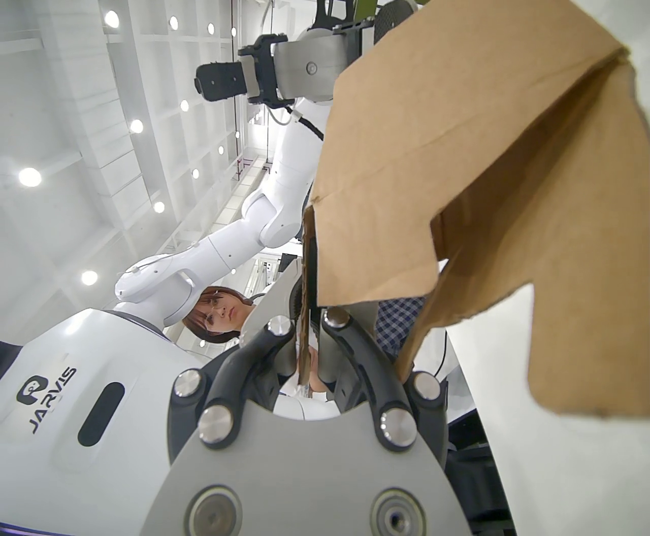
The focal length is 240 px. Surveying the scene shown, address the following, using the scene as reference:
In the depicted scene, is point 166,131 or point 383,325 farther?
point 166,131

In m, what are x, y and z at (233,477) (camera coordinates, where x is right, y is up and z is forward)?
(-0.017, -0.047, 0.050)

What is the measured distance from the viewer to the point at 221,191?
6.225m

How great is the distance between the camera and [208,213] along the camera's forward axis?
5.953 meters

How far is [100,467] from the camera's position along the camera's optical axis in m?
0.239

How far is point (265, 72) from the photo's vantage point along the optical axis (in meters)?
0.177

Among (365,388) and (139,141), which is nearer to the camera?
(365,388)

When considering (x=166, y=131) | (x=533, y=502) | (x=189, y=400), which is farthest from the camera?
(x=166, y=131)

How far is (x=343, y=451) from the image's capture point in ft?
0.177

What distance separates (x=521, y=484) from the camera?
8.01 inches

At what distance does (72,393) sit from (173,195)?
18.261 feet

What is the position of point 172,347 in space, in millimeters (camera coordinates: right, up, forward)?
(-222, -138, 378)

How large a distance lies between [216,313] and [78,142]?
448.8 centimetres

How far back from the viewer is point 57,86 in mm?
2865

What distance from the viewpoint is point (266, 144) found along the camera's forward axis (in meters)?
6.561

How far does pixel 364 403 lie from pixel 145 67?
18.397ft

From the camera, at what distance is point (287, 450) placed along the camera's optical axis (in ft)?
0.179

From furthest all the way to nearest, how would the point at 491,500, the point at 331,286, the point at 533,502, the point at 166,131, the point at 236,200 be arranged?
the point at 236,200 → the point at 166,131 → the point at 491,500 → the point at 533,502 → the point at 331,286

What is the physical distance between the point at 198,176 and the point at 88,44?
9.325 feet

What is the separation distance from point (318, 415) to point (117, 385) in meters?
0.285

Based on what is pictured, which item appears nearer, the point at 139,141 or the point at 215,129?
the point at 139,141

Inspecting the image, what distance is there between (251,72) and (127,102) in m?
5.456

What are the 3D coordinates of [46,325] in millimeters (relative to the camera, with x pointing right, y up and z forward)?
(-3846, -941, 3253)
